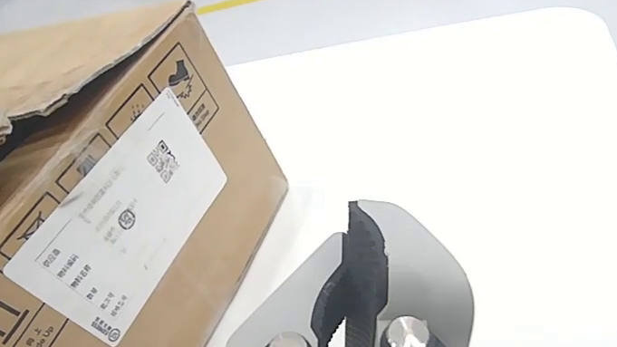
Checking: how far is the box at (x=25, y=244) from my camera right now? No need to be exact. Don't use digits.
eighteen centimetres
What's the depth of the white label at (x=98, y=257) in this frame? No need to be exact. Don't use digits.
twenty-one centimetres
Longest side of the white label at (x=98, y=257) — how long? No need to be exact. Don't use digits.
thirteen centimetres
